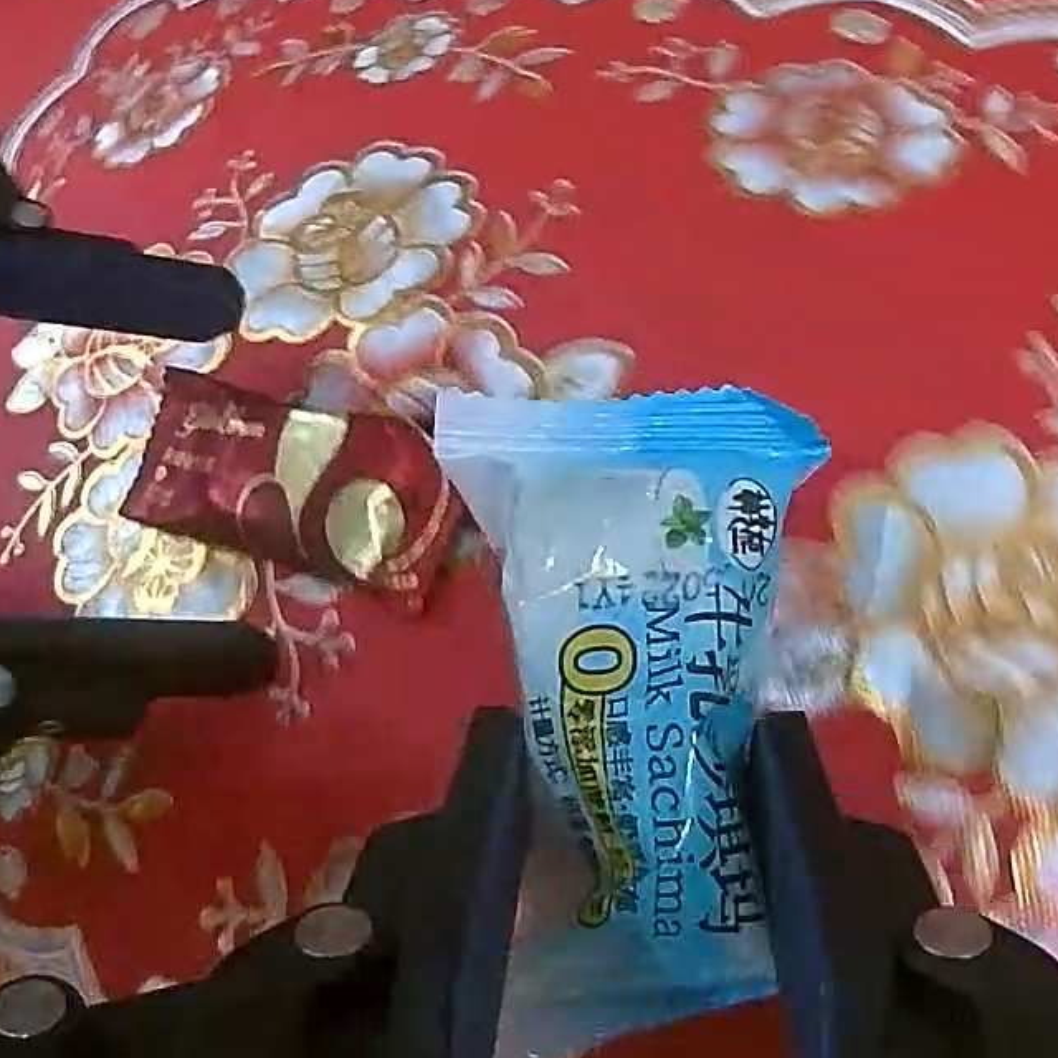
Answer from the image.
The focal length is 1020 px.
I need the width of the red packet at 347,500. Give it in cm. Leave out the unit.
2.9
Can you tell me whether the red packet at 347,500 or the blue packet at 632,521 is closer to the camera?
blue packet
